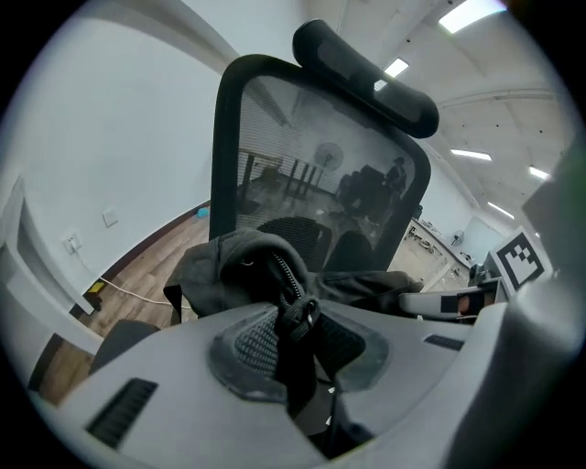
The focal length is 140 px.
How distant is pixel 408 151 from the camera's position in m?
0.256

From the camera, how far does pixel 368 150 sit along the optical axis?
0.242 metres

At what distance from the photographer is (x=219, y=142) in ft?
0.555

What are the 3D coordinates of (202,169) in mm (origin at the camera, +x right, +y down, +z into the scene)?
(-831, -584, 1070)

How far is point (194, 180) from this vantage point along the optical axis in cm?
103.4

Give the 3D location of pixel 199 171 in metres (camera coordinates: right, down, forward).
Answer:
(-0.846, -0.547, 1.042)

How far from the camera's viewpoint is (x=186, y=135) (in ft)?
2.363

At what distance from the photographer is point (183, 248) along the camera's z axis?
0.860 meters

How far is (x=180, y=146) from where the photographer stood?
2.377 ft

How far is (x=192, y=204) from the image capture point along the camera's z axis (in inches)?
44.23

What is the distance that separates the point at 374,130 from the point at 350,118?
0.062 meters

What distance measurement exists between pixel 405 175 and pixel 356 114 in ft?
0.625

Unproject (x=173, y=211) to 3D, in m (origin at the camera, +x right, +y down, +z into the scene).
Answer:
(-0.984, -0.176, 0.918)

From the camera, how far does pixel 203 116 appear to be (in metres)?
0.772

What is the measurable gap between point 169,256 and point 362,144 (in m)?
1.180
